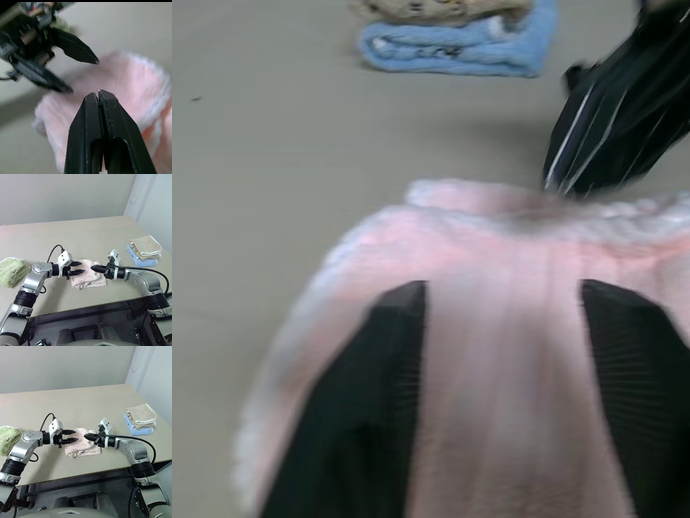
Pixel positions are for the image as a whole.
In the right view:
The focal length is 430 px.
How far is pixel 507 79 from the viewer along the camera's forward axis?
1.176ft

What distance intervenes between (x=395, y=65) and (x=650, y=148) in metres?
0.324

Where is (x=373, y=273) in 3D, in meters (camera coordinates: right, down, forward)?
(-0.020, 0.005, 0.149)

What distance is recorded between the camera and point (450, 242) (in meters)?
0.161

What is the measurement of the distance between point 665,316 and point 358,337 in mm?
57

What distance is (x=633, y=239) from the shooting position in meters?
0.156

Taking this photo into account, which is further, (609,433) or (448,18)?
(448,18)

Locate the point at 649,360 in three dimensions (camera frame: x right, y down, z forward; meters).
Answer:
(0.036, 0.017, 0.067)

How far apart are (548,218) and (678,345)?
0.343ft

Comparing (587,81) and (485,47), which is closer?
(587,81)

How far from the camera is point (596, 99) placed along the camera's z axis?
0.115 m

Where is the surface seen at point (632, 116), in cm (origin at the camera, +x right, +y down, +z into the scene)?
(5.5, -3.9, 11.2)

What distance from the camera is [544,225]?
0.165 meters

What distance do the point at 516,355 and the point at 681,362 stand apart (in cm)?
6.6

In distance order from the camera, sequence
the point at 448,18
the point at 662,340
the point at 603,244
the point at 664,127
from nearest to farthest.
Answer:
the point at 662,340
the point at 664,127
the point at 603,244
the point at 448,18

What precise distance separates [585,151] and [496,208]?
0.070 metres

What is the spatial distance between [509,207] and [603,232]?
4.1 centimetres

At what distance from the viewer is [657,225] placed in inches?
6.22

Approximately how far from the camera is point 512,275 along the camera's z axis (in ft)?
0.513

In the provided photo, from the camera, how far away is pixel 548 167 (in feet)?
0.398

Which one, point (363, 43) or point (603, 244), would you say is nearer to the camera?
point (603, 244)

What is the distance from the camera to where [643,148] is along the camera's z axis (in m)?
0.115

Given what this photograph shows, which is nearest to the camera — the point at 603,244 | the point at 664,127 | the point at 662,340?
the point at 662,340
